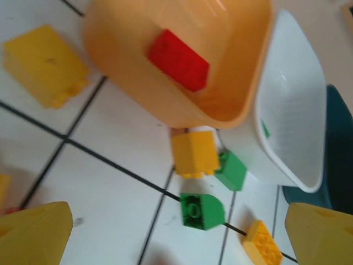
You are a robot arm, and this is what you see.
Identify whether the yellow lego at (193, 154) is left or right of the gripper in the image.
right
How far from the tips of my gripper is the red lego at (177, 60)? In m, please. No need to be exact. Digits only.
0.16
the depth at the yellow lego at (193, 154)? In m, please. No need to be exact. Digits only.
0.20
